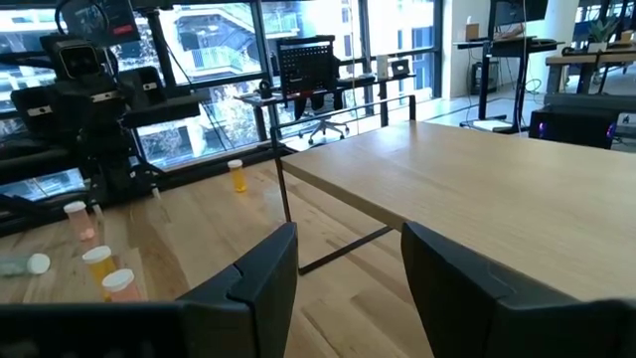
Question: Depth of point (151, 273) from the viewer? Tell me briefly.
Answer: Measured from the camera, point (151, 273) is 41.3 centimeters away.

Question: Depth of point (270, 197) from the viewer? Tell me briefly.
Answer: Measured from the camera, point (270, 197) is 59.7 centimeters away.

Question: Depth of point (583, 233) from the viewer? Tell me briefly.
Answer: Measured from the camera, point (583, 233) is 16.3 centimeters away.

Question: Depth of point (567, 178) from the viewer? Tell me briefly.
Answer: Measured from the camera, point (567, 178) is 22.0 centimeters away.

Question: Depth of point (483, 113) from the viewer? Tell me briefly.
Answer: Measured from the camera, point (483, 113) is 356.0 centimeters away.

